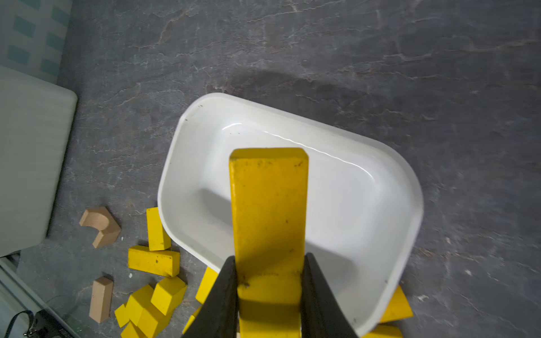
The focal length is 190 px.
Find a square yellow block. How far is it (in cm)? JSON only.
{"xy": [170, 290], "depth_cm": 26.2}
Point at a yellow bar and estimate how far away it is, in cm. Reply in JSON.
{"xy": [269, 171], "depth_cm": 7.7}
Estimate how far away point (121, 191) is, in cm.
33.8
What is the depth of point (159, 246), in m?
0.29
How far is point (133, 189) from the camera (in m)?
0.33
